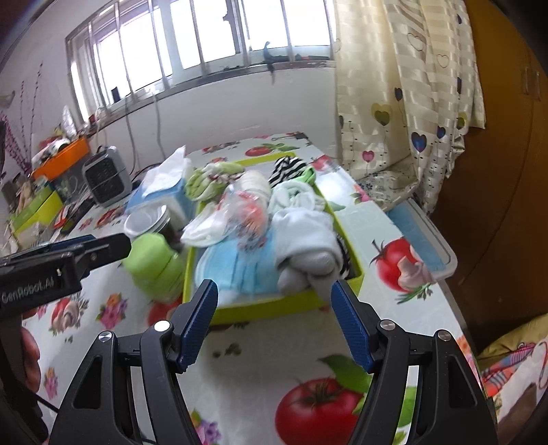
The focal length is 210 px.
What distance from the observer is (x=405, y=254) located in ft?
0.631

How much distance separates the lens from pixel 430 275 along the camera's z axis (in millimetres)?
164

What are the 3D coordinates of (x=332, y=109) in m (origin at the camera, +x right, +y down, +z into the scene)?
(0.200, -0.403, 0.602)

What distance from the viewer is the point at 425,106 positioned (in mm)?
333

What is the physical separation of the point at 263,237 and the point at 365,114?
22.21 inches

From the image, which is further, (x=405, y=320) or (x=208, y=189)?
(x=208, y=189)

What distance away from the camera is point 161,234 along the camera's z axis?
21.9 centimetres

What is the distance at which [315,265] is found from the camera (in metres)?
0.141

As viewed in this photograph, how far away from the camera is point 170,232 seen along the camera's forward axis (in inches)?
9.53

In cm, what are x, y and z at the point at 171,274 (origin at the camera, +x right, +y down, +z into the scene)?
(-9.8, 4.3, 18.5)

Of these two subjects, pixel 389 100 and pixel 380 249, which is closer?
pixel 380 249

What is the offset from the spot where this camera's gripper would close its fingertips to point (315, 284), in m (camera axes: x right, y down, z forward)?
(0.029, 0.002, 0.014)

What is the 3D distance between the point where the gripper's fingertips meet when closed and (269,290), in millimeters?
60

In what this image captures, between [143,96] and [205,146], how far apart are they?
321 mm

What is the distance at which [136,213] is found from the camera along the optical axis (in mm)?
233

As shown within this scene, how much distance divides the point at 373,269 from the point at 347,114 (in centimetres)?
55.2

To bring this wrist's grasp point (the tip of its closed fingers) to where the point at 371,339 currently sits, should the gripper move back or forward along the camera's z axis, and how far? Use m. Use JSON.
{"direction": "back", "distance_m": 0.063}

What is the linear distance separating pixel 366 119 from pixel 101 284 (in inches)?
29.55

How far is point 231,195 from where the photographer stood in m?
0.202

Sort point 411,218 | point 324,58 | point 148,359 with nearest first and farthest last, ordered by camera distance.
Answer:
1. point 148,359
2. point 324,58
3. point 411,218

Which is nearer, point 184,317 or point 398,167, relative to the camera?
point 184,317

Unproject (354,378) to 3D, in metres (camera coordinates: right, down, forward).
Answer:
(0.062, 0.113, 0.122)

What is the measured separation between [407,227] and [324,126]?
0.463 metres

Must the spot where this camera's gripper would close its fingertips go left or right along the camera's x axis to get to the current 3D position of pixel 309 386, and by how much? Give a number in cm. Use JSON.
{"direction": "right", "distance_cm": 2.7}

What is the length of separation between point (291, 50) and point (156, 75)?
49.7 cm

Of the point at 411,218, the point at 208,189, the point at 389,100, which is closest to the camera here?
the point at 208,189

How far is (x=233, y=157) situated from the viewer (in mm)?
475
